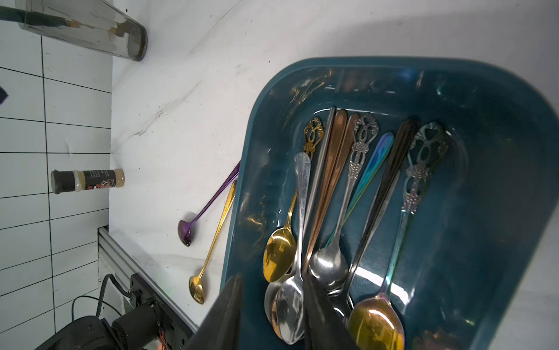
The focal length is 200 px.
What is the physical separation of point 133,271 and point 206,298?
0.24 metres

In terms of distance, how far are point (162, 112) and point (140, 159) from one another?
0.379ft

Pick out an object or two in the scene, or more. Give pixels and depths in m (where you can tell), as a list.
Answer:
- spice jar (87, 180): 0.383 m
- grey cup (84, 26): 0.286 m
- plain silver spoon (302, 197): 0.198 m
- storage box (499, 158)

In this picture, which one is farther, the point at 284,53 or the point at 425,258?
the point at 284,53

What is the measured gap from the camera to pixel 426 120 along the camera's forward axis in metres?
0.14

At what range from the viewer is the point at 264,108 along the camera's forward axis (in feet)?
0.50

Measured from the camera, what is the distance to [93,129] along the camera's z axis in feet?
1.55

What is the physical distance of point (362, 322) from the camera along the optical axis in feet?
0.54

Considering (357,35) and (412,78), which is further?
(357,35)

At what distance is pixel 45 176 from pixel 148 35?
0.36m

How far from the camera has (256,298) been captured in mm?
218

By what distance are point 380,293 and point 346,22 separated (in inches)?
8.77

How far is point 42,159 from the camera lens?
0.41 meters

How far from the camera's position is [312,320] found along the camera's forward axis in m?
0.07

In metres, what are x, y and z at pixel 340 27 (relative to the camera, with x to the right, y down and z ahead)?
(0.063, -0.124, 0.176)

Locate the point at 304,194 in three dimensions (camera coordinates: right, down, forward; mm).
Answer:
(33, 18, 195)

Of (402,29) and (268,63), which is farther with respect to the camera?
(268,63)

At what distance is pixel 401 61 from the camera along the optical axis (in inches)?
4.08
